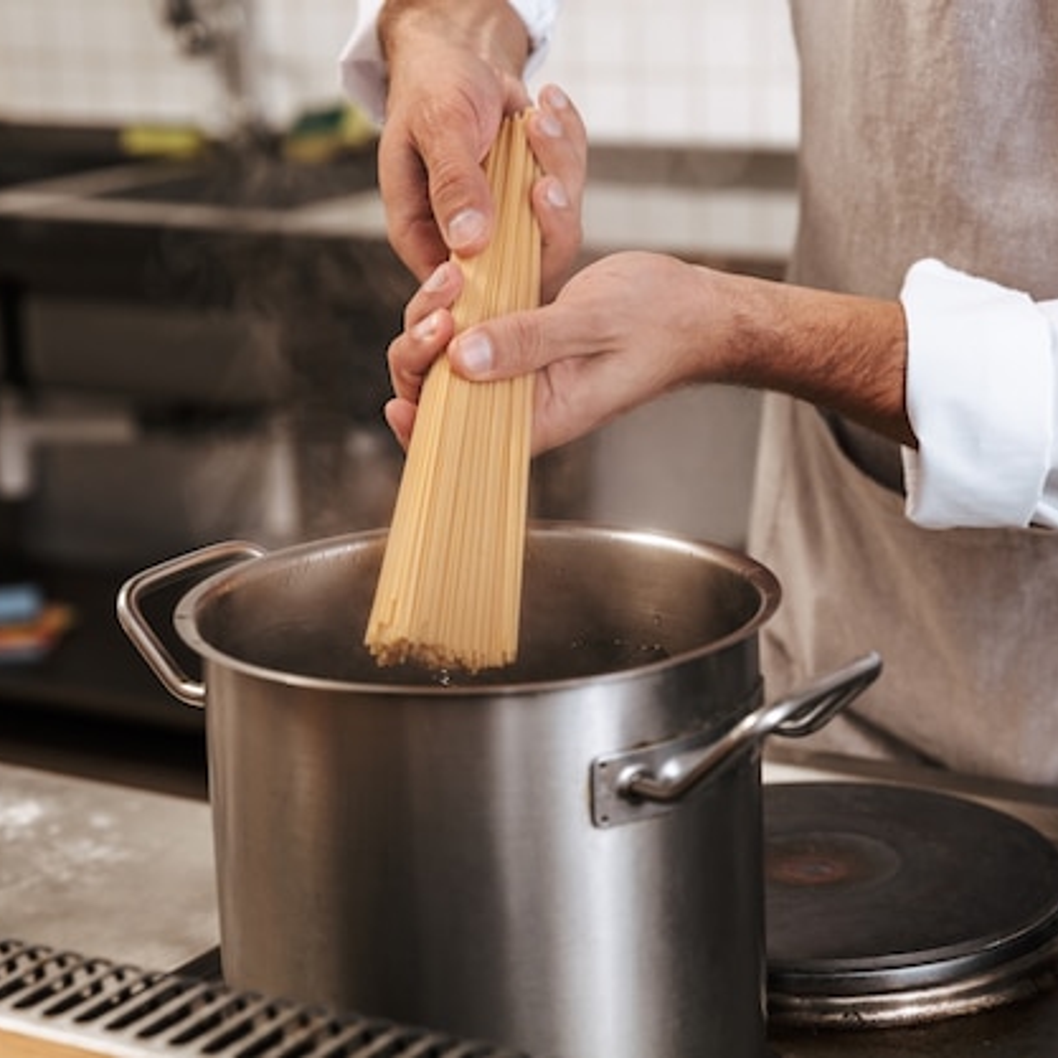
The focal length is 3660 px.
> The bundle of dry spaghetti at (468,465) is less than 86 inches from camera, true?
yes
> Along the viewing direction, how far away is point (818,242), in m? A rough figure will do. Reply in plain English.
Point (818,242) appears at a camera distance of 2.13 meters.
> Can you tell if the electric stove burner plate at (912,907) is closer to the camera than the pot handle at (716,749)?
no
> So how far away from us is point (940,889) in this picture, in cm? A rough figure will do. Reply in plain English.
Point (940,889) sits 169 centimeters from the camera.
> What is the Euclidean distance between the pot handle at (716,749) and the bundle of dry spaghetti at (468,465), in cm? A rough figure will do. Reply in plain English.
The segment joining the pot handle at (716,749) and the bundle of dry spaghetti at (468,465) has a length of 23 centimeters.
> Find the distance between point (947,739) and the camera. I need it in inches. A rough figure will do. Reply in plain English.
The depth of point (947,739) is 82 inches.
